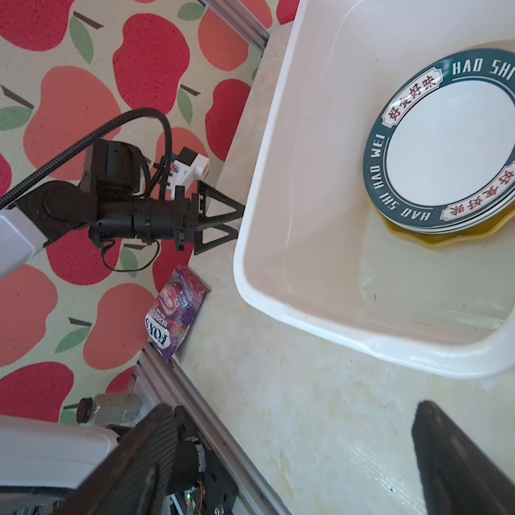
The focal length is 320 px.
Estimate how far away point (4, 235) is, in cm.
34.2
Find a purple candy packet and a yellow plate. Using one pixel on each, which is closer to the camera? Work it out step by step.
Purple candy packet: at (174, 310), depth ≈ 62.1 cm
Yellow plate: at (470, 236), depth ≈ 29.9 cm
Comparison: 29.9 < 62.1
Closer: yellow plate
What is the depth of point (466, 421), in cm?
29.2
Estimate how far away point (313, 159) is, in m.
0.342
